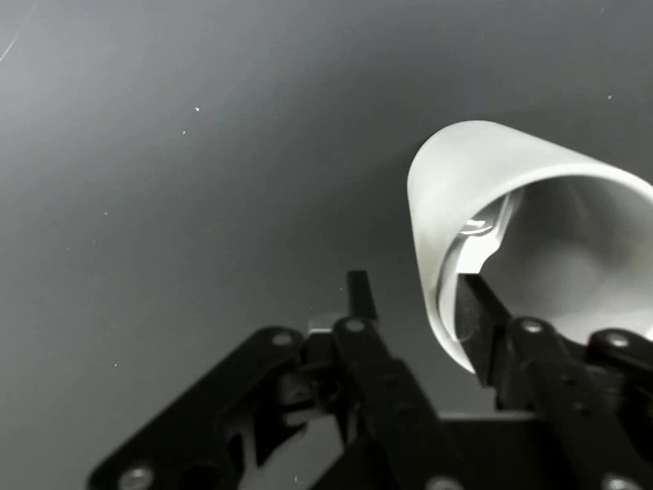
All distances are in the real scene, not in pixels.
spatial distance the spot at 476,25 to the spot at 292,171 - 4.9 in
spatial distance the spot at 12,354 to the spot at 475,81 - 13.7 in
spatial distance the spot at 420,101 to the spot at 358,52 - 1.7 in
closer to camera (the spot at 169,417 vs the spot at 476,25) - the spot at 169,417
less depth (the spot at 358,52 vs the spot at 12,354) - the spot at 358,52
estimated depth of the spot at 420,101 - 10.7 in
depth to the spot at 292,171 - 11.4 in
